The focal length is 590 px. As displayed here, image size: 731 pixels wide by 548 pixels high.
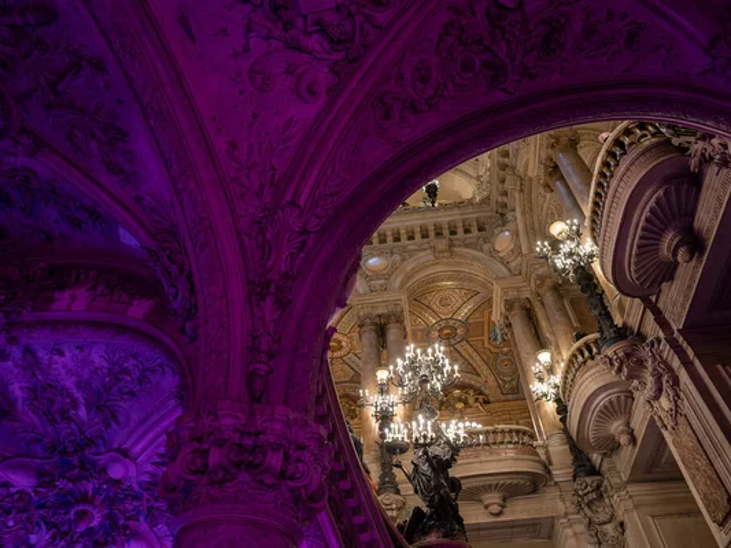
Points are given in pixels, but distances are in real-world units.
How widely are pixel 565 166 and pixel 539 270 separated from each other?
4.73 meters

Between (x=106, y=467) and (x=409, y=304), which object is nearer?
(x=106, y=467)

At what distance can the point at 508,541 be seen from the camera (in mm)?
12638

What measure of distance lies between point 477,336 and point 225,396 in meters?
17.6

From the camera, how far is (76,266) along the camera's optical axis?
17.1 ft

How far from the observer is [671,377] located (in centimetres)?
663

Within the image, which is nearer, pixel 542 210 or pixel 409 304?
pixel 542 210

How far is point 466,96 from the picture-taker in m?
4.78

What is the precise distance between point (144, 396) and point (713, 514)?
237 inches

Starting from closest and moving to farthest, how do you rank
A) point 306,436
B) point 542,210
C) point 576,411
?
point 306,436 < point 576,411 < point 542,210

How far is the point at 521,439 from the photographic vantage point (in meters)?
12.9

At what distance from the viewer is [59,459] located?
6.42m

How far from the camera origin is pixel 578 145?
12.6 meters

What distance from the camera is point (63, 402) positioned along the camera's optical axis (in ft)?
19.9

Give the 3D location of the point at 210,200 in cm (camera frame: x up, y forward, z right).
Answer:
(54, 436, -113)

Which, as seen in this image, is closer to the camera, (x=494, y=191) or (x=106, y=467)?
(x=106, y=467)

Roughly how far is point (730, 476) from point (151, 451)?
19.1 ft

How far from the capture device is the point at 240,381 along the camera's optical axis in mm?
3469

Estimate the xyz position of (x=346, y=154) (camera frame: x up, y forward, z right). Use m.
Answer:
(0.95, 4.70, -0.15)

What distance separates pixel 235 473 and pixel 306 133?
108 inches

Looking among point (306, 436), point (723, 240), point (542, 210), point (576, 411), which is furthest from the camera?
point (542, 210)

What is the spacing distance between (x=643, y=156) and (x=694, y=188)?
22.8 inches

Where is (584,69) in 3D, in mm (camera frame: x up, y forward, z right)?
(1608, 4658, 1721)
